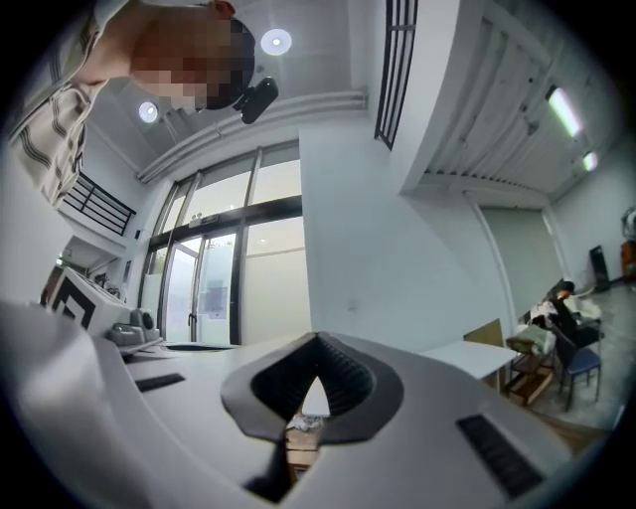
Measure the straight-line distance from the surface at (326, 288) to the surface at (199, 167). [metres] I'd say 3.92 meters.
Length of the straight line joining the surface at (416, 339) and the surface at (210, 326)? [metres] Approximately 2.29 meters.
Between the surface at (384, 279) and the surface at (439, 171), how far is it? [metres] About 1.67 meters, straight-line.
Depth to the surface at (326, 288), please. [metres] 1.31 meters, roughly.
